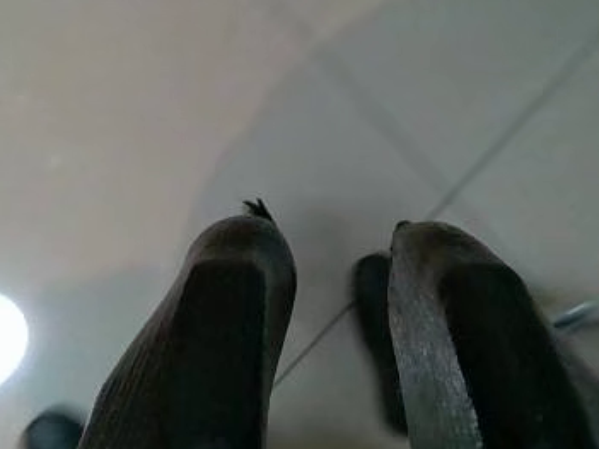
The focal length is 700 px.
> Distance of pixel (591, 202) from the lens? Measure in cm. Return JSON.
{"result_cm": 86.8}
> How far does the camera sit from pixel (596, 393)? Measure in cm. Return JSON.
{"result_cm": 6.8}
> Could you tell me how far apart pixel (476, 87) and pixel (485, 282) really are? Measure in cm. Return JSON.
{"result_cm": 80.8}
